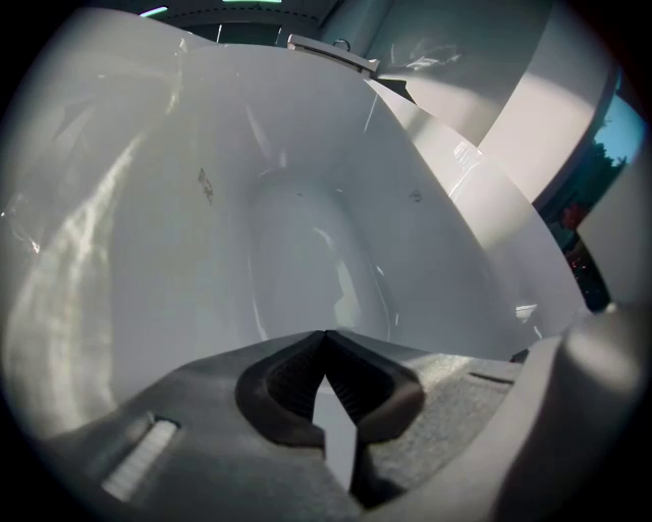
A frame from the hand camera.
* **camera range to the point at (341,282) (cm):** 43.1
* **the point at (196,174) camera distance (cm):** 19.4
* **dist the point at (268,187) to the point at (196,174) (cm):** 40.2
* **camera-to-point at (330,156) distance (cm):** 57.6
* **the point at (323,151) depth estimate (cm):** 55.5
